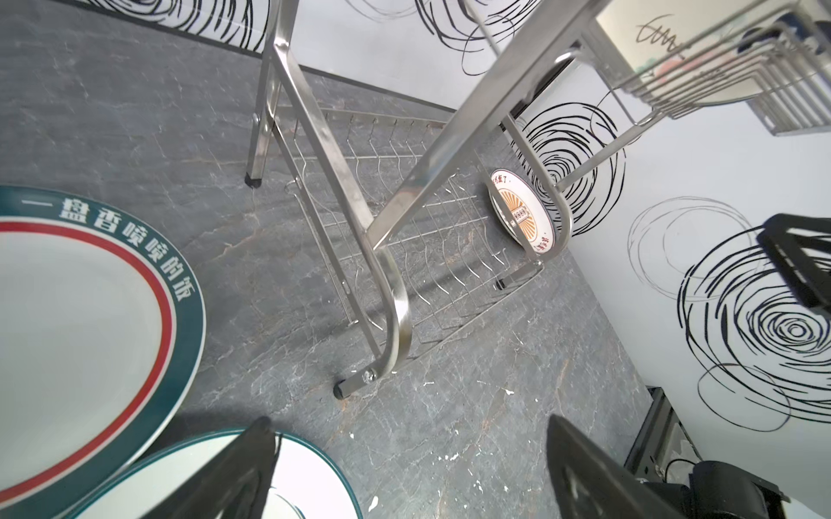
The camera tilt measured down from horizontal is 45 deg.
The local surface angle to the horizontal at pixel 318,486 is 29 deg.
